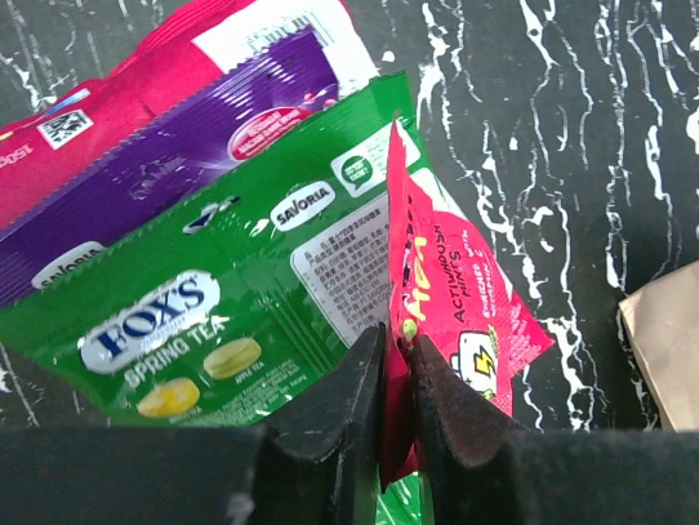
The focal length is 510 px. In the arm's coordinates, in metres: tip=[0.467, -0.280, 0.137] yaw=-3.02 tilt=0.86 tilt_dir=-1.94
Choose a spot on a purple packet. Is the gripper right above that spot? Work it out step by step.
Purple packet: at (241, 112)
Spot straight below the gripper: (289, 287)
Gap right in the picture ≈ -0.036 m
Gap up in the picture ≈ 0.067 m
Picture right, in the arm's axes = (cos(yaw), sin(yaw)) = (cos(-3.02), sin(-3.02)) = (-0.993, -0.121)
Picture up, in the arm's axes = (-sin(yaw), cos(yaw)) = (0.121, -0.993)
Move = gap right * picture right + gap up * picture up = -0.036 * (-0.993, -0.121) + 0.067 * (0.121, -0.993) = (0.044, -0.062) m
New position = tip + move = (0.467, -0.280) + (0.044, -0.062) = (0.511, -0.342) m
Length of the move = sqrt(0.044^2 + (-0.062)^2) = 0.076 m
Lined up (within 0.02 m)? 0.076 >= 0.02, so no
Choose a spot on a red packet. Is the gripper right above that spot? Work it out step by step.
Red packet: at (452, 293)
Spot straight below the gripper: (289, 287)
Gap right in the picture ≈ 0.022 m
Gap up in the picture ≈ 0.012 m
Picture right, in the arm's axes = (cos(yaw), sin(yaw)) = (cos(-3.02), sin(-3.02)) = (-0.993, -0.121)
Picture up, in the arm's axes = (-sin(yaw), cos(yaw)) = (0.121, -0.993)
Move = gap right * picture right + gap up * picture up = 0.022 * (-0.993, -0.121) + 0.012 * (0.121, -0.993) = (-0.020, -0.015) m
New position = tip + move = (0.467, -0.280) + (-0.020, -0.015) = (0.447, -0.295) m
Length of the move = sqrt((-0.020)^2 + (-0.015)^2) = 0.025 m
Lined up (within 0.02 m)? 0.025 >= 0.02, so no
